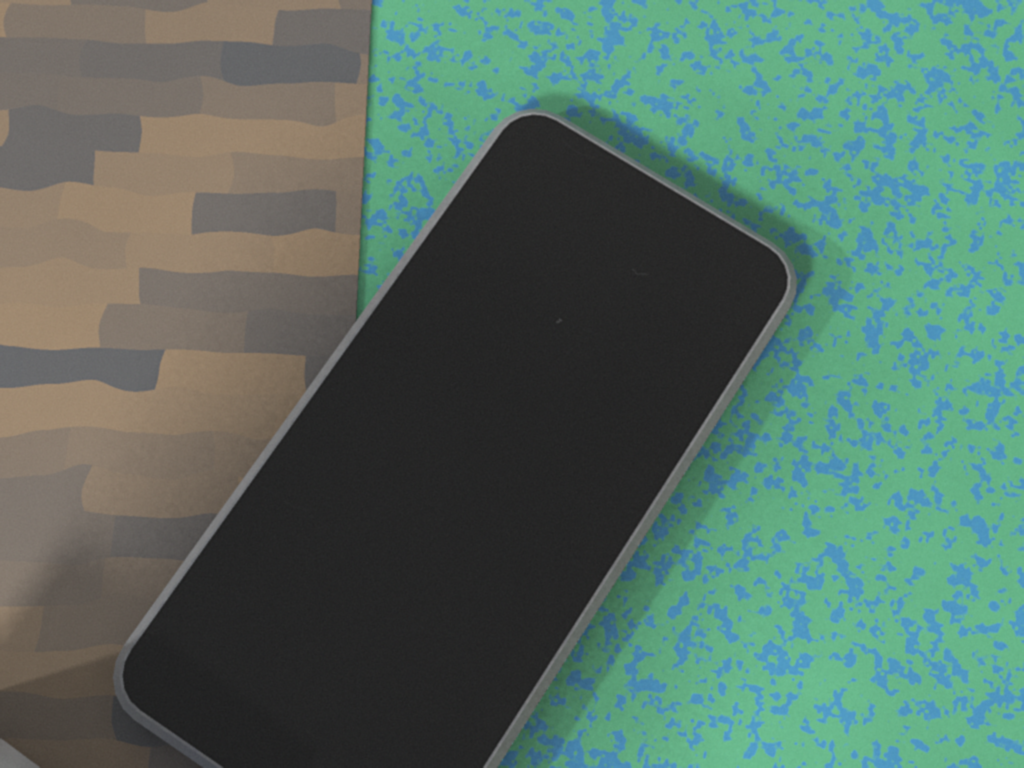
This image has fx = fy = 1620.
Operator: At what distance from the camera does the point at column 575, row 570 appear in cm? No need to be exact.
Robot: 30 cm
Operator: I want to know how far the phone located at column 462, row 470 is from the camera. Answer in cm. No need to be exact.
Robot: 30 cm
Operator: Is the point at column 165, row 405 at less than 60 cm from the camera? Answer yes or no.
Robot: yes
